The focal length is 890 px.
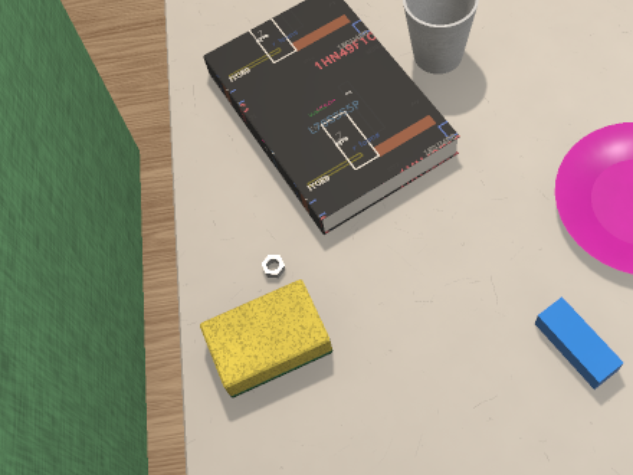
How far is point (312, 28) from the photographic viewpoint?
940 millimetres

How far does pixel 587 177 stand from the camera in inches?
33.88

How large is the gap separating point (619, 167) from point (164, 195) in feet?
3.287

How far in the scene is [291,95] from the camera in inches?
35.62

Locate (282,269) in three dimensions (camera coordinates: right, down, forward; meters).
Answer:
(-0.032, 0.031, 0.851)

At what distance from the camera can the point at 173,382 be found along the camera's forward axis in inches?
59.84

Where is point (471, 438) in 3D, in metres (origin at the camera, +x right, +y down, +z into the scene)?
(0.134, 0.174, 0.773)

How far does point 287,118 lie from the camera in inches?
35.16

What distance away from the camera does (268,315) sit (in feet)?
2.627

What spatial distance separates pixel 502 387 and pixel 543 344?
0.055 m

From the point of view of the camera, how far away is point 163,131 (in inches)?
68.56

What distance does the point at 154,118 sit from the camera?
5.763 feet

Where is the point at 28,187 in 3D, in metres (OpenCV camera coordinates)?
(-0.351, -0.061, 1.084)

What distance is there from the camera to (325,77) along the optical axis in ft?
2.988
